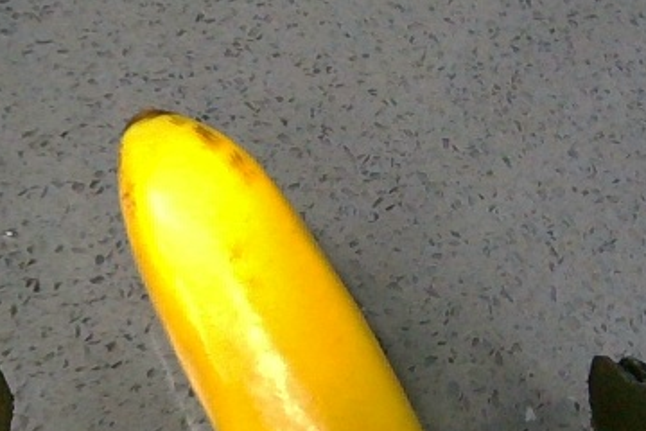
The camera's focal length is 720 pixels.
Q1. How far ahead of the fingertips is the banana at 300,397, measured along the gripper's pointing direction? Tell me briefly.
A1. Still 0.6 inches.

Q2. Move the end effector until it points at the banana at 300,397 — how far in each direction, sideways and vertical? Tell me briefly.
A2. 0.2 inches right and 0.7 inches down to line up with the banana at 300,397.

